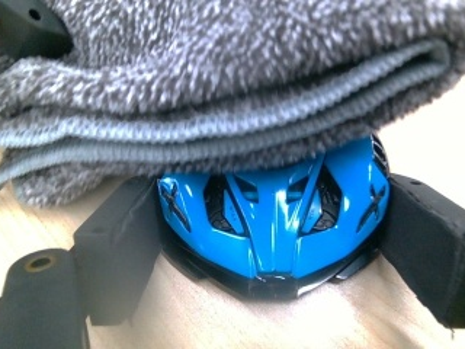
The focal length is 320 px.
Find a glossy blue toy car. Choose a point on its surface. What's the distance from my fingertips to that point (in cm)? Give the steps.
Where the fingertips would meet: pixel (265, 192), depth ≈ 11.2 cm
Glossy blue toy car: pixel (273, 227), depth ≈ 8.6 cm
Ahead = object depth - fingertip depth = 8.6 - 11.2 = -2.6 cm
Right of the fingertips ≈ 0.0 cm
Down from the fingertips ≈ 0.8 cm
Total distance = √(ahead² + right² + down²) = √((-2.6)² + 0.0² + 0.8²) = 2.7 cm
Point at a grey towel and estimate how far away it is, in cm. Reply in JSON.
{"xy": [199, 85], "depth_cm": 7.0}
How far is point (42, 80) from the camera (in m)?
0.077
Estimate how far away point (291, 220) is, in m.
0.087
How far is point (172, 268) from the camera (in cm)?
9.9
